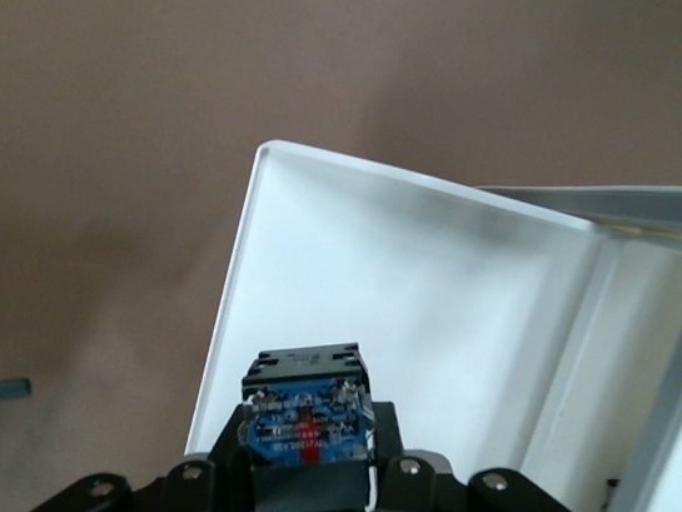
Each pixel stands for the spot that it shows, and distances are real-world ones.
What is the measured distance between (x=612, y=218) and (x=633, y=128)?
0.855ft

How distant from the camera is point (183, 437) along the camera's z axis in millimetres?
451

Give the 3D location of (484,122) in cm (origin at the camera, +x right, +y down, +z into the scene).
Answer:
(12.1, -11.3, 40.5)

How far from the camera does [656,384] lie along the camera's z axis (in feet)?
0.66

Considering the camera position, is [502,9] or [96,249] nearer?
[502,9]

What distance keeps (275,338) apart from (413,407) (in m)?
0.09

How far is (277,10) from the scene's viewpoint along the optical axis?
387 mm

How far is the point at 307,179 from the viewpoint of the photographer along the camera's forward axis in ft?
0.85

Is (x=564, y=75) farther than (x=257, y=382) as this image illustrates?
Yes

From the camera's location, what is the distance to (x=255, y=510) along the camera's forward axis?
0.13 meters

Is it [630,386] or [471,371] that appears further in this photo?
[471,371]

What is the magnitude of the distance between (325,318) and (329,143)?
180mm

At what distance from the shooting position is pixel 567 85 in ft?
1.31

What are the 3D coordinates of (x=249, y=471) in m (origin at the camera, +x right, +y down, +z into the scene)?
(-0.025, 0.059, 0.133)

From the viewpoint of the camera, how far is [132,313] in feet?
1.41

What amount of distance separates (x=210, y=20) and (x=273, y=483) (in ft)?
1.21

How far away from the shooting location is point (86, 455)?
45.2cm

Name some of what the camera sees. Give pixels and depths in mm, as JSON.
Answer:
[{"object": "white drawer floor", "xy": [443, 276], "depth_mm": 277}]
